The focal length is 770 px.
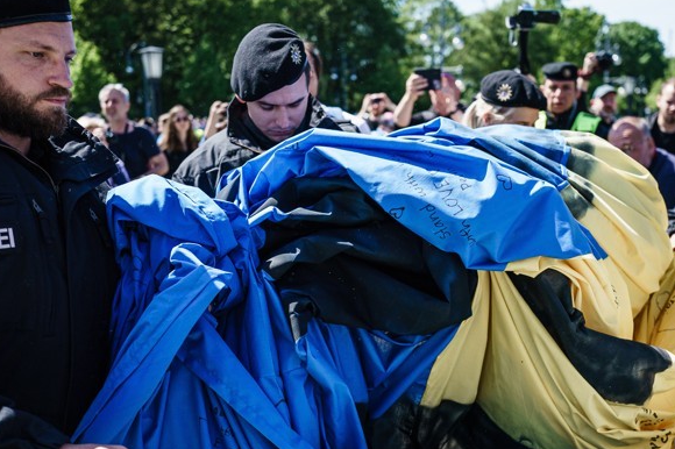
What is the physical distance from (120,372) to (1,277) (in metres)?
0.31

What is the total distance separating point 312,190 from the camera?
200cm

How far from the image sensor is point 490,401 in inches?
77.6

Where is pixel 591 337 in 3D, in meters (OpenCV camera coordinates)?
(0.64, 0.29, 1.88)

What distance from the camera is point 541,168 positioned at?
2.03 meters

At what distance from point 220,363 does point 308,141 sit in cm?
62

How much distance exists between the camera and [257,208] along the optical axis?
2.04 metres

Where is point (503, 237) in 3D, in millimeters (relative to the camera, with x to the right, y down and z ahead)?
(395, 32, 1796)

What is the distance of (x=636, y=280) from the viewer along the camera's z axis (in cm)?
208

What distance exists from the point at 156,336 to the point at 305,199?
535 mm

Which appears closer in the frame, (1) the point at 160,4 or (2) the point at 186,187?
(2) the point at 186,187

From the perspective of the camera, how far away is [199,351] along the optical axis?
1.78 m

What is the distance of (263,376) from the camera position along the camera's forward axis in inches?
69.0

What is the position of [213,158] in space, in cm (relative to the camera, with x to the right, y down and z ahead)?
(-51, -27, 325)

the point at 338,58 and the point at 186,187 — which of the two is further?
the point at 338,58

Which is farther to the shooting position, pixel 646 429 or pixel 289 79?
pixel 289 79

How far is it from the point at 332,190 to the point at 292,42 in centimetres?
114

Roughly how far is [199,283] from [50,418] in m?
0.44

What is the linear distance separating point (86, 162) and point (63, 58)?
0.25 meters

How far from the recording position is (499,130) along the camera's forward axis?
220 centimetres

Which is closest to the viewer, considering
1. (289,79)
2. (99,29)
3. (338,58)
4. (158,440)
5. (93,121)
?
(158,440)

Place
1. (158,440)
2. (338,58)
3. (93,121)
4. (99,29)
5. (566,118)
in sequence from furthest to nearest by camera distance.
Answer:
(338,58) → (99,29) → (93,121) → (566,118) → (158,440)

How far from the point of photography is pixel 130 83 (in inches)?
1374
